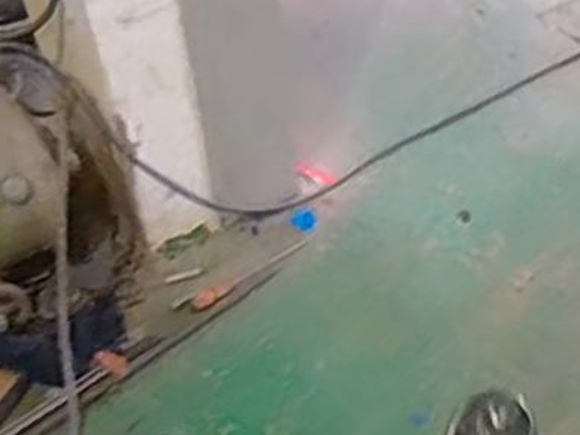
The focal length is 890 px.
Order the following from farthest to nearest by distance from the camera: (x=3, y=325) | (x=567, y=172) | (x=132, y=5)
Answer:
(x=567, y=172), (x=3, y=325), (x=132, y=5)

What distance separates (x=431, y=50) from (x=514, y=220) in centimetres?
83.8

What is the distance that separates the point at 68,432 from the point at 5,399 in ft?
0.515

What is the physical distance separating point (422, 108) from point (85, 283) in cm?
109.7

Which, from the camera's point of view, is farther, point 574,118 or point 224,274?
point 574,118

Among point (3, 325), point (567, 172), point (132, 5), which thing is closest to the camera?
point (132, 5)

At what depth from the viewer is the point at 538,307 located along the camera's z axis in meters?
2.005

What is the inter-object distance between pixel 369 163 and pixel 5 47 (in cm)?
93.4

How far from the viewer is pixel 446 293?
199.4 cm

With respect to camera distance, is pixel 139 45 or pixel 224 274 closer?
pixel 139 45

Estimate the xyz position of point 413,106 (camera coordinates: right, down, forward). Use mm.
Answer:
(364, -324, 2629)

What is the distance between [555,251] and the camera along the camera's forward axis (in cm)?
215.2

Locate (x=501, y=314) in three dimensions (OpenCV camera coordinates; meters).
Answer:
(0.477, 0.218, 1.968)

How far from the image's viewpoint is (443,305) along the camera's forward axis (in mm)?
1961

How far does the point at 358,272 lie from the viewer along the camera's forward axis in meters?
2.095

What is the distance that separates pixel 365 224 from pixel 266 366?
0.491 meters

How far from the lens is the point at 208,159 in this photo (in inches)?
82.80

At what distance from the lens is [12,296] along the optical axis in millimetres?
2051

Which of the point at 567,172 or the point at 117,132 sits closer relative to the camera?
the point at 117,132

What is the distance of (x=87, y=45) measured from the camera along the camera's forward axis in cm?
189.8

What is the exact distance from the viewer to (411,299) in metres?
1.988

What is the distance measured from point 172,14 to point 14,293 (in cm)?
69.9

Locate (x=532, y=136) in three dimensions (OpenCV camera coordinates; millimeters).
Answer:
(692, -234, 2503)
